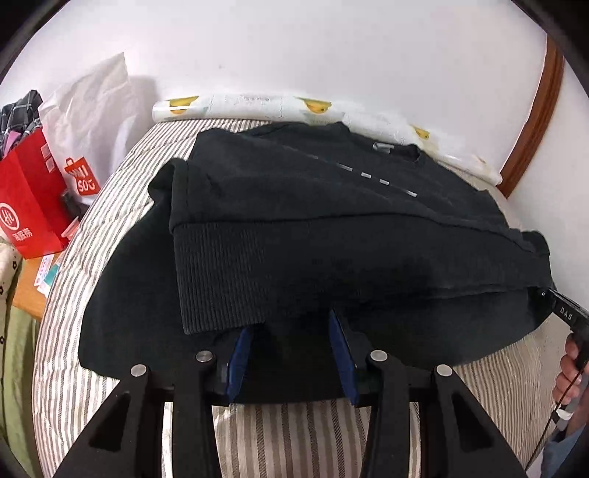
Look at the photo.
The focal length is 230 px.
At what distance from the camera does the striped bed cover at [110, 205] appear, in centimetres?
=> 18.6 centimetres
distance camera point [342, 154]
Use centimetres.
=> 28.4 centimetres
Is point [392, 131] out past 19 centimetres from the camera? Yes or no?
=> yes
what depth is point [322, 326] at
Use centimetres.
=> 12.5 centimetres
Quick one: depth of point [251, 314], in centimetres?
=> 10.2 centimetres
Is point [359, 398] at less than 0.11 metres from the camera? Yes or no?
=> yes
